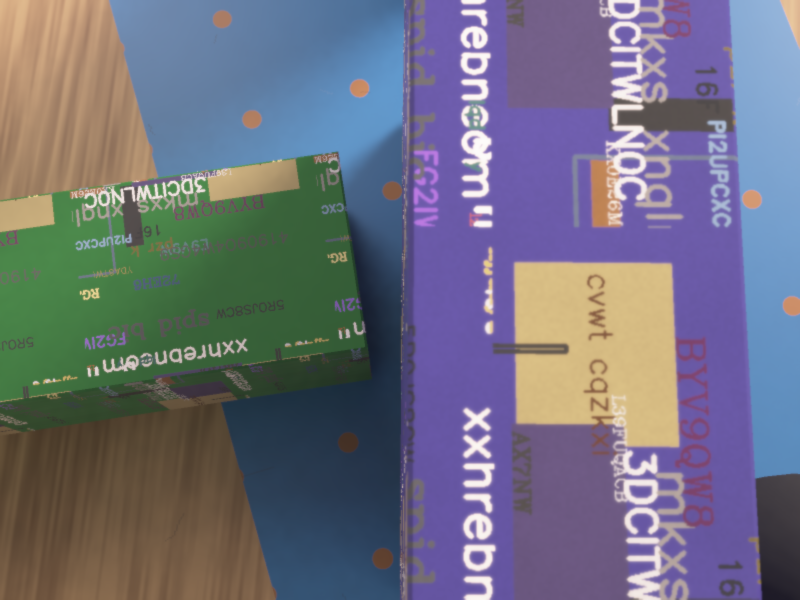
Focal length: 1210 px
Tell me the distance from the viewpoint to the spot at pixel (560, 75). 0.189 meters.
Please report the distance between the lens and the spot at pixel (367, 317). 0.479 meters.
does the camera sit more than 0.8 meters from the spot at pixel (237, 216)
(yes/no) No.
Is it the spot at pixel (428, 21) or the spot at pixel (281, 259) that's closer to the camera? The spot at pixel (428, 21).
From where this photo was taken, how far away is the spot at pixel (752, 158)? 0.494 meters.
Please report the distance between the lens and the spot at pixel (126, 412). 0.460 meters.
What's the spatial distance between the spot at pixel (428, 21) and the spot at pixel (281, 259)? 0.225 meters.
